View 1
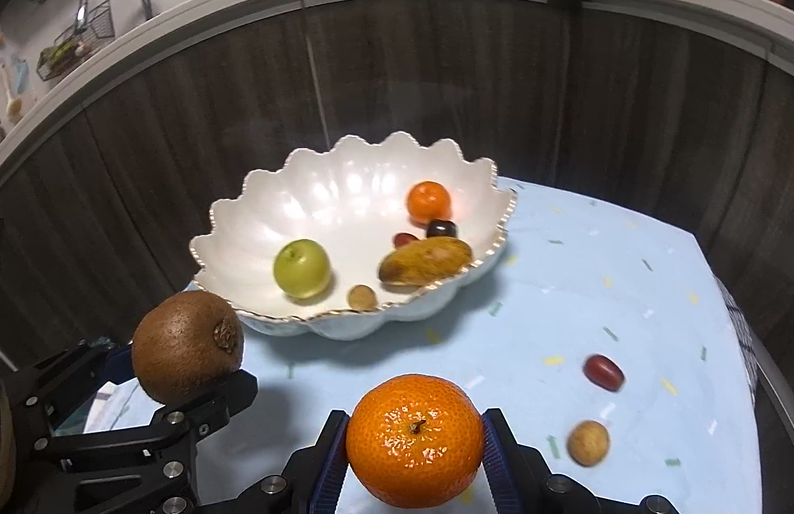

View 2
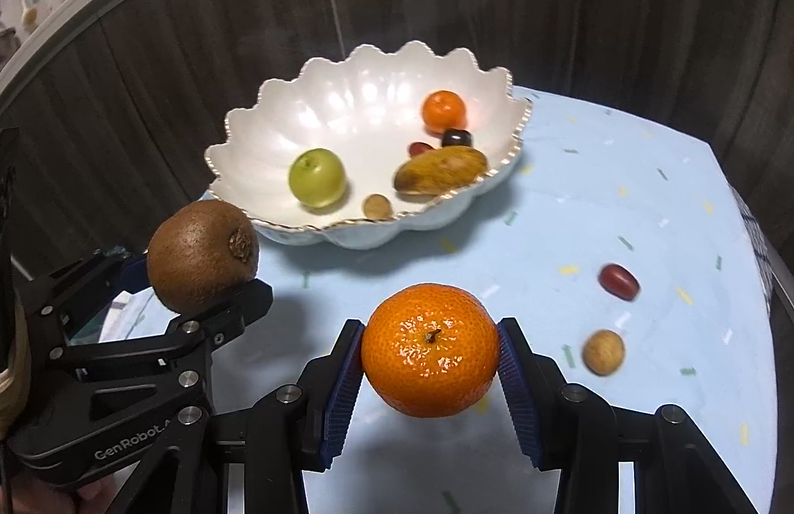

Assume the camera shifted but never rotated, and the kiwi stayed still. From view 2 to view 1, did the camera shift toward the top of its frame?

yes

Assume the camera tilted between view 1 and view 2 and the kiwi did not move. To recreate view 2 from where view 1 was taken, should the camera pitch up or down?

down

